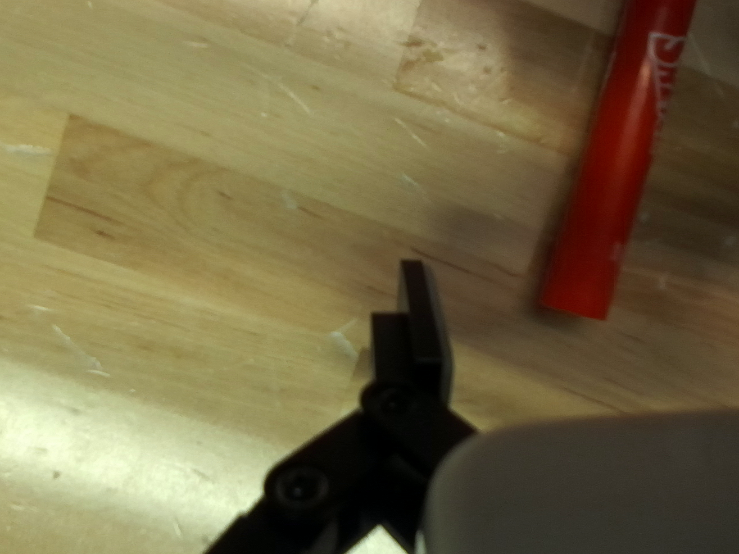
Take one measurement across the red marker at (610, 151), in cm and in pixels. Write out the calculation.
Actual size ≈ 1.8 cm
Opposite edges: (586, 145), (651, 163)
Apparent size = sqrt((651 - 586)^2 + (163 - 145)^2) = 67 px
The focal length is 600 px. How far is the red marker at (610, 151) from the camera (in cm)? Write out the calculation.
Distance = focal length * actual size / apparent size = 600 * 1.8 / 67 = 16.1 cm
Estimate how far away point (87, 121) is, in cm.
16.1
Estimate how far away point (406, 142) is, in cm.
16.7
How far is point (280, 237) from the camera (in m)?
0.167
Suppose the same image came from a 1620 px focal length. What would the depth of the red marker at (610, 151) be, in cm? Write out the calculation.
Distance = focal length * actual size / apparent size = 1620 * 1.8 / 67 = 43.5 cm
